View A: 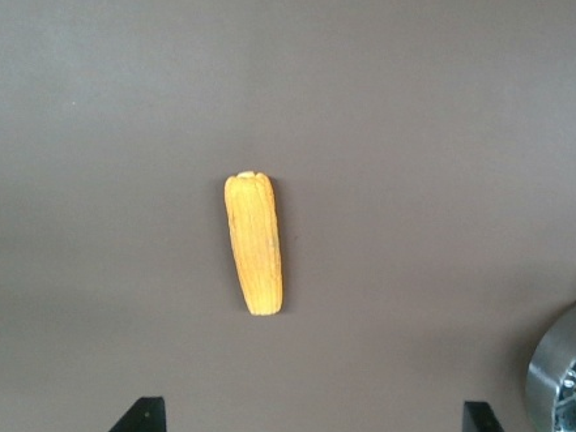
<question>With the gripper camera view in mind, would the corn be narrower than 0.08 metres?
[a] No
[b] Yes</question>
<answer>b</answer>
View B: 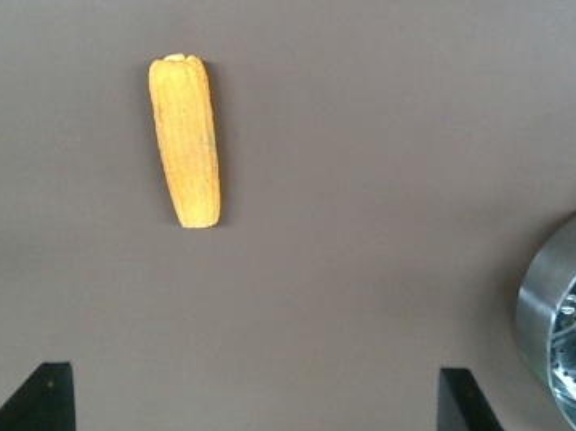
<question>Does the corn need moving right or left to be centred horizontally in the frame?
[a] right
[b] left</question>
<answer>a</answer>
